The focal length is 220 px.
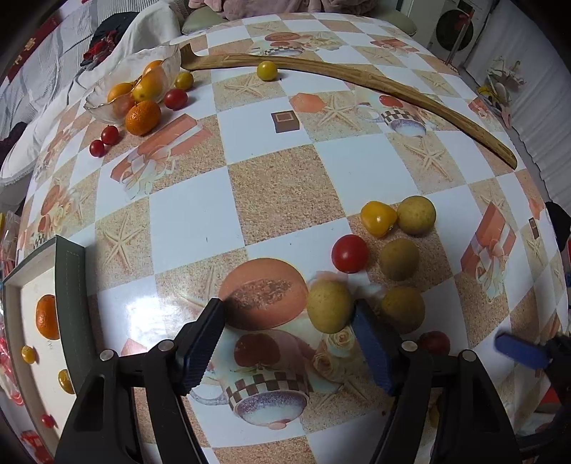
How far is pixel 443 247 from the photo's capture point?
0.13 meters

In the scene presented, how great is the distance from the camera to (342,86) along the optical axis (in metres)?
0.17

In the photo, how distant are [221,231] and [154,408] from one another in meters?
0.11

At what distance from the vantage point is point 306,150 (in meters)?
0.15

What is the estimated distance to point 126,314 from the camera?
0.389ft

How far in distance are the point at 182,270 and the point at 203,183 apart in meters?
0.06

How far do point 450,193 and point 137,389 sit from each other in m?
0.28

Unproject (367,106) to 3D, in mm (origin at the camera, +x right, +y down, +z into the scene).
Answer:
(75, -128, 167)

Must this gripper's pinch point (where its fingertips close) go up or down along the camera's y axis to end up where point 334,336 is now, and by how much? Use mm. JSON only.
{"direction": "down", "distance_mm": 18}

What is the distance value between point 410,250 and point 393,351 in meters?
0.06

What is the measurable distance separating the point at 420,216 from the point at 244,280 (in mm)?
112

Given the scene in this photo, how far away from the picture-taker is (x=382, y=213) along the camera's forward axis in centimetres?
11.8

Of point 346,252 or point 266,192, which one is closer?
point 346,252

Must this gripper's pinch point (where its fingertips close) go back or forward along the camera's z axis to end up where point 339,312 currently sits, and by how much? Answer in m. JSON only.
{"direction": "back", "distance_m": 0.028}

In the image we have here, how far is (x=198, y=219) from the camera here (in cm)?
13.7

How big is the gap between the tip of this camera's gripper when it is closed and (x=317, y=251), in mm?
35

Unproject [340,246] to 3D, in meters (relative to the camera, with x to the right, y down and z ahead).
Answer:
(0.028, 0.002, 0.115)

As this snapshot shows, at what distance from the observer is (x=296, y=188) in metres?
0.14

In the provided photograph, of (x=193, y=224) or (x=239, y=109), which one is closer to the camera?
(x=193, y=224)

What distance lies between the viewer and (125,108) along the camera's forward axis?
146mm

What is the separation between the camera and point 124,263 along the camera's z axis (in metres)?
0.13

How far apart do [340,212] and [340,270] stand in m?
0.04

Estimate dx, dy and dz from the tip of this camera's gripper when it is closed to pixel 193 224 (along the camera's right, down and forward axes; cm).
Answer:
(-6.2, -4.8, 0.5)

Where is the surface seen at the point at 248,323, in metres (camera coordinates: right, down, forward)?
(-0.022, 0.046, 0.119)
